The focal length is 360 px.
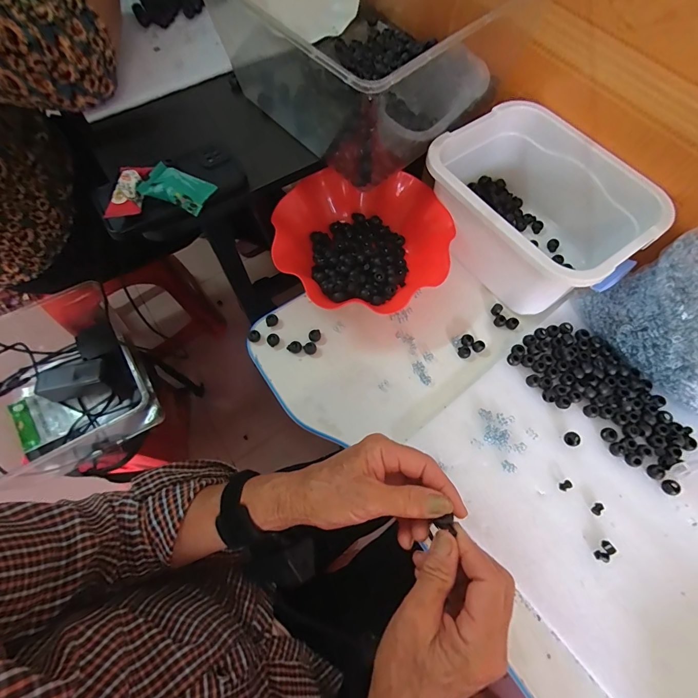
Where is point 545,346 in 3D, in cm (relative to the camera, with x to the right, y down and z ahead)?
(24.2, -0.3, 44.5)

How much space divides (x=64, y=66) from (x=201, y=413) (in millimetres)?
842

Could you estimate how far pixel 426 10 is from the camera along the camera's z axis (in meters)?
0.582

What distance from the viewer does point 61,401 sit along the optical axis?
2.470 feet

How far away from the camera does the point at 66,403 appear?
755mm

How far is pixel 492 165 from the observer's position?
1.758 feet

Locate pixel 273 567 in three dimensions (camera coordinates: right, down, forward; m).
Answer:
(-0.066, 0.193, 0.320)

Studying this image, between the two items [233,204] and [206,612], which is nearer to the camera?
[206,612]

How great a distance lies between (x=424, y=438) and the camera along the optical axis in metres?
0.413

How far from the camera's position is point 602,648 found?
343 millimetres

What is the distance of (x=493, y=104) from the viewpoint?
0.478m

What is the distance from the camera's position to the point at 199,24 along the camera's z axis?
56.7 centimetres

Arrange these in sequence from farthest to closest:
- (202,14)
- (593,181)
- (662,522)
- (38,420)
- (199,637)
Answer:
(38,420) → (202,14) → (593,181) → (662,522) → (199,637)

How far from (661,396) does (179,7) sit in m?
0.854

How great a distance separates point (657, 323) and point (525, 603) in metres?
0.316

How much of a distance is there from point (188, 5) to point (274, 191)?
36.0 centimetres

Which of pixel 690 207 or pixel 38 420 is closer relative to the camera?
pixel 690 207

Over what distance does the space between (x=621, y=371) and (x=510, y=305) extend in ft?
0.484

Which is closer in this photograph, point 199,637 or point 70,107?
point 199,637

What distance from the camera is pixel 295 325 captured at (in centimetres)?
47.6

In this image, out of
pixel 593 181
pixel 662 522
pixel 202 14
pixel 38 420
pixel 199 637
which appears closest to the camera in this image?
pixel 199 637

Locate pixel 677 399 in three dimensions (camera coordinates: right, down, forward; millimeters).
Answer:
(379, 58, 418)

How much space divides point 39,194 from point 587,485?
0.891m
